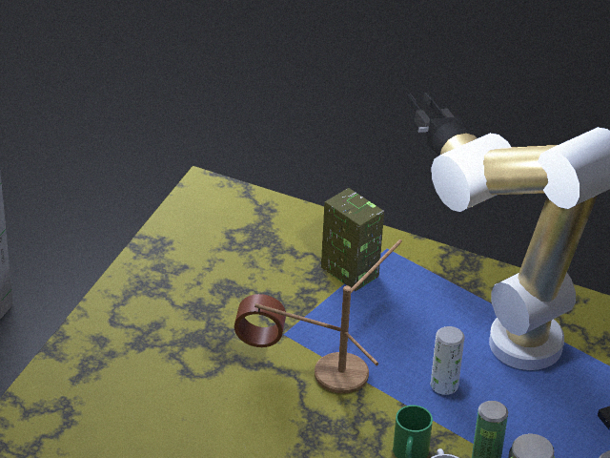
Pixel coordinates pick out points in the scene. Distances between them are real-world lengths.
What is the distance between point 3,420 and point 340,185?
178.3 cm

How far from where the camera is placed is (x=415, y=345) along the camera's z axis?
11.232 feet

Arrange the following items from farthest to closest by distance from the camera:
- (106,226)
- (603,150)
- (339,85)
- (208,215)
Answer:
(339,85), (106,226), (208,215), (603,150)

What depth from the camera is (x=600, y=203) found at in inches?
189.27

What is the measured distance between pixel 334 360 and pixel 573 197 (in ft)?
1.970

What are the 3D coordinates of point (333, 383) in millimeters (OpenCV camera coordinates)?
(53, 288, 3318)

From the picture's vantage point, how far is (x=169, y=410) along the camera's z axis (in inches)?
128.66

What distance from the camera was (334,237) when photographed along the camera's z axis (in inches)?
138.15

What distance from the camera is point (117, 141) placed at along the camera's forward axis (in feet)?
16.223

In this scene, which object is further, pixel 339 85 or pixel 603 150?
pixel 339 85

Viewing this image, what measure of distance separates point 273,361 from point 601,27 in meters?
2.477

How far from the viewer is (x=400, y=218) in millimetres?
4728

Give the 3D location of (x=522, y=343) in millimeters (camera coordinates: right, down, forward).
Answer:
(415, 217, 3376)

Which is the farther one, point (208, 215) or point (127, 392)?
point (208, 215)

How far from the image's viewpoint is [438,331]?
326.1cm

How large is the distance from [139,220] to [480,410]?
5.826 feet

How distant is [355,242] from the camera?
346.5cm
